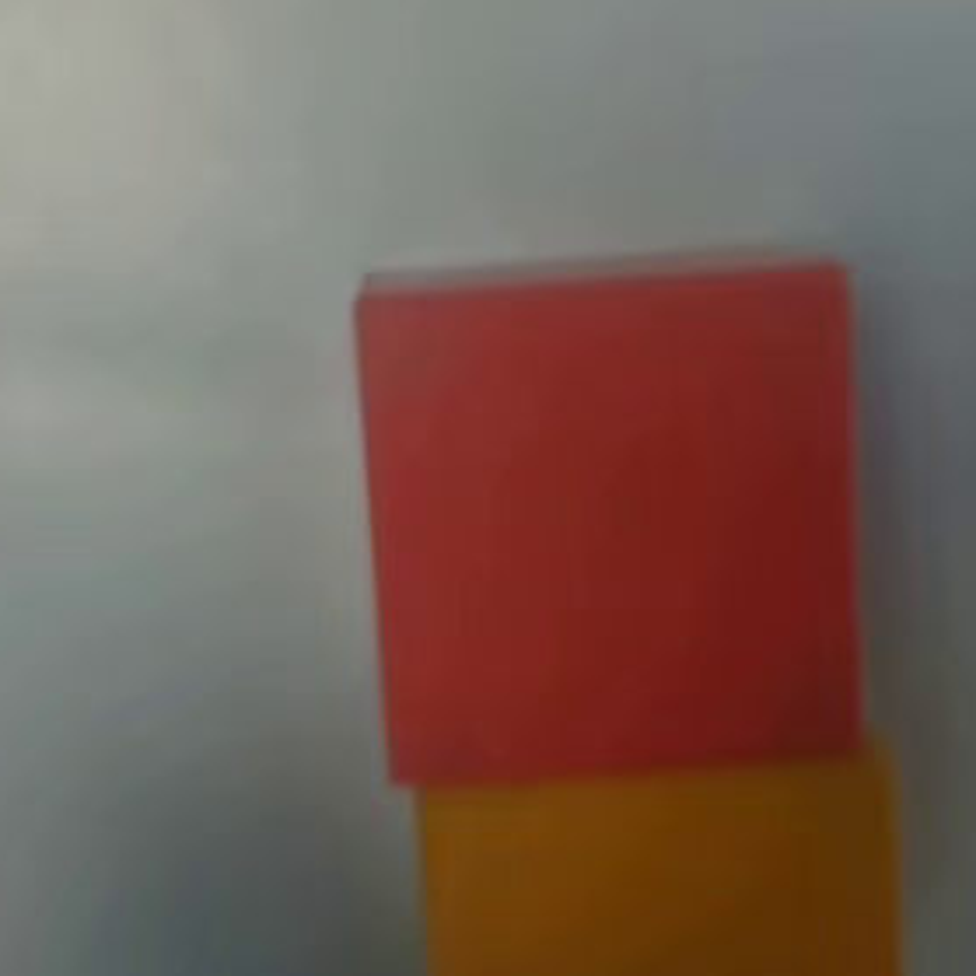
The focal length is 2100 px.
Q: I'm wondering whether the red block is less wide than 7 cm. Write 1 for yes and 0 for no.
A: 1
